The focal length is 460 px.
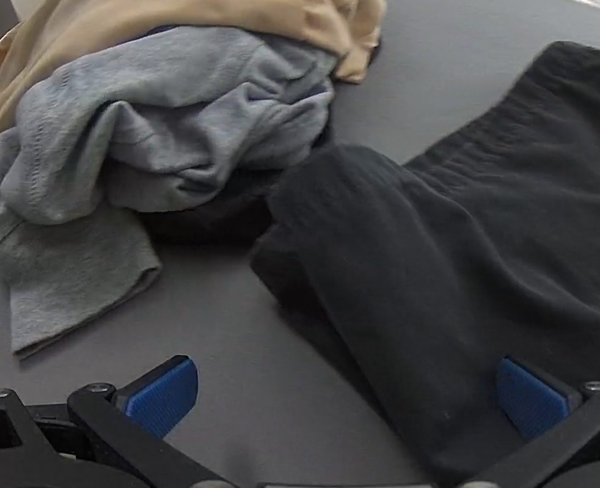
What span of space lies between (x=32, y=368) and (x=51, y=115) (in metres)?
0.124

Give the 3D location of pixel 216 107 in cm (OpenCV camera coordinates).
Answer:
(-4.1, -6.6, 21.4)

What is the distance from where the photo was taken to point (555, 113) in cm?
21.9

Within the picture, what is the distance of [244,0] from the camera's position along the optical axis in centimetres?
22.3

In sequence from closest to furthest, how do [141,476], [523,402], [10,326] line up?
[141,476]
[523,402]
[10,326]

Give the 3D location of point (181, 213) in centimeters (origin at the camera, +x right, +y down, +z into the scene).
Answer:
(-5.7, -1.5, 21.8)

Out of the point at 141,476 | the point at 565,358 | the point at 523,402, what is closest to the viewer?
the point at 141,476

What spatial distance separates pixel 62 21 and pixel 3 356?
213 millimetres

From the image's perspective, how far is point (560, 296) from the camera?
0.154 meters

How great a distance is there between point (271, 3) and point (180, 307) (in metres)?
0.168

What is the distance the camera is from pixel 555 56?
22.2 cm

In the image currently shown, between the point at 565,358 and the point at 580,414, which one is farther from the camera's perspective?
the point at 565,358

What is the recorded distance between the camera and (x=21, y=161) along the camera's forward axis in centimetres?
19.0

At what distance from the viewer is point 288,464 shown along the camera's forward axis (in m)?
0.161

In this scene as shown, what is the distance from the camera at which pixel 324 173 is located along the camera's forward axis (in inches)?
6.31

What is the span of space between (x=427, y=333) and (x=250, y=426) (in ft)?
0.260

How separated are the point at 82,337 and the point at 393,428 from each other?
0.498 ft

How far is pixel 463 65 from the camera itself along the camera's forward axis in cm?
30.3

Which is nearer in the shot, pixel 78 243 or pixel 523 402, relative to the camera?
pixel 523 402

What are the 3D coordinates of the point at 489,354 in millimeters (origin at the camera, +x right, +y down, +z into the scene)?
(65, 38, 146)

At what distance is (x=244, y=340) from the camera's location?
0.196 meters

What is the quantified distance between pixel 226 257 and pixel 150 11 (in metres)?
0.135

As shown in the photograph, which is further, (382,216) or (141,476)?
(382,216)
